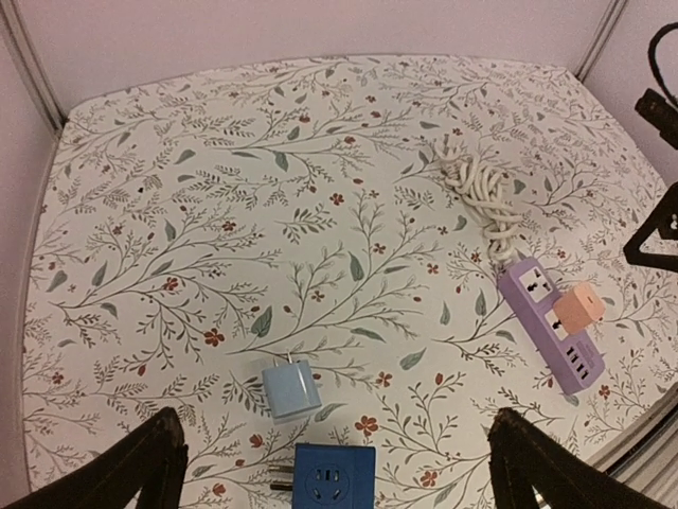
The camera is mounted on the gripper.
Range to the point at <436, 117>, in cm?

52.2

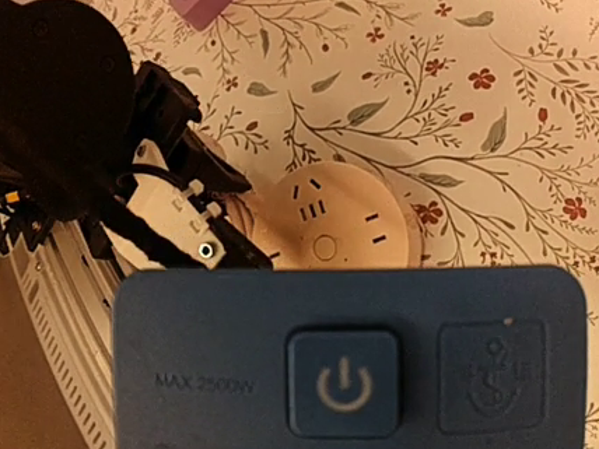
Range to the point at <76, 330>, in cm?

43.0

